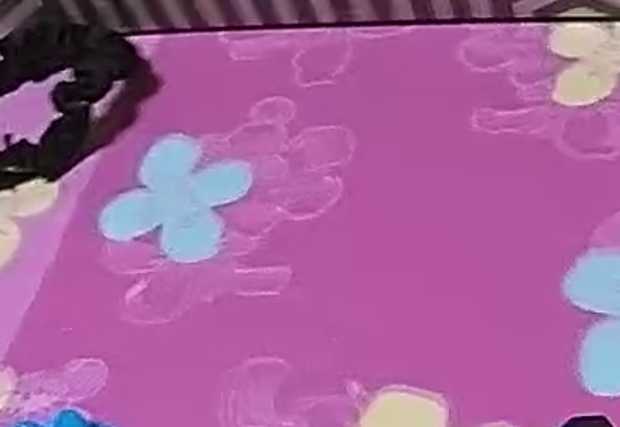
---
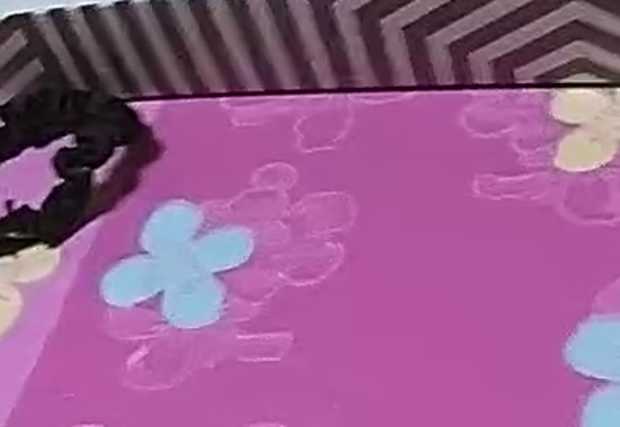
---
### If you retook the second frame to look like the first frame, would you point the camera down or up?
Down.

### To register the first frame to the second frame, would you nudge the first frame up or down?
Down.

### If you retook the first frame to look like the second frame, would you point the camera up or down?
Up.

